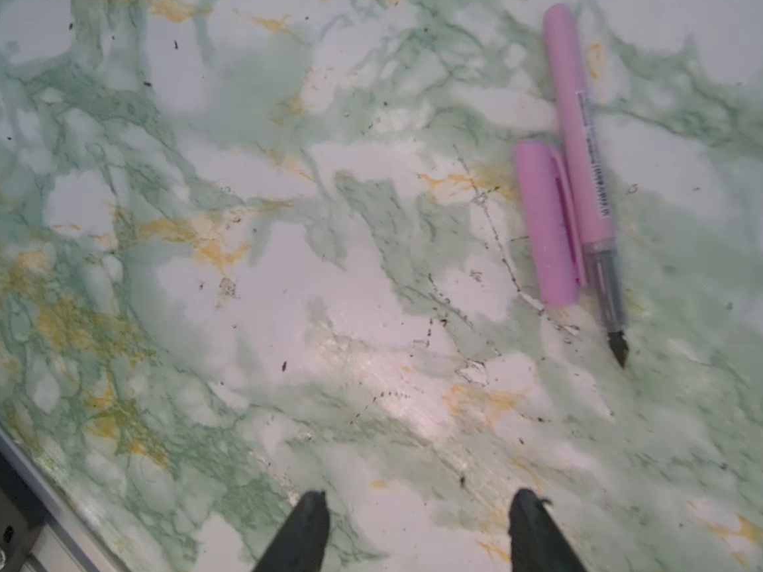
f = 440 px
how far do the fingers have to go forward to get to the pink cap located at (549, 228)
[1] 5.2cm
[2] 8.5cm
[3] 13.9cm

2

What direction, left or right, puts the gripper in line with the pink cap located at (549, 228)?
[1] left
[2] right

2

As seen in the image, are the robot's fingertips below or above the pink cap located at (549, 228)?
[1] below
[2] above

1

